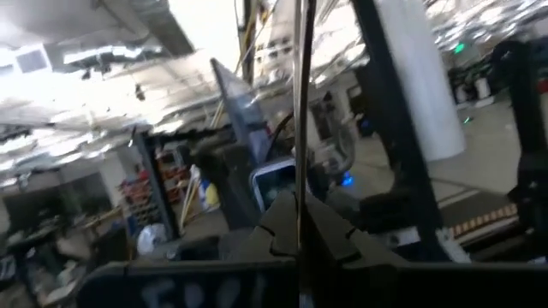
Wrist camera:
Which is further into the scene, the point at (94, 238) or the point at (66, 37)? The point at (94, 238) is further away.
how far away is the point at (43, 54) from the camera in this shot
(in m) The camera is 3.46 meters from the point at (43, 54).
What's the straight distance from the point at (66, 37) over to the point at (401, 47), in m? That's roughly 4.22 meters.
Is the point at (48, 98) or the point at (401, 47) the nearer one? Should be the point at (401, 47).
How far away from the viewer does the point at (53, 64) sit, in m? About 3.69 meters from the camera.
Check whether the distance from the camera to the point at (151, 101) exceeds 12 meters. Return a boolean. False
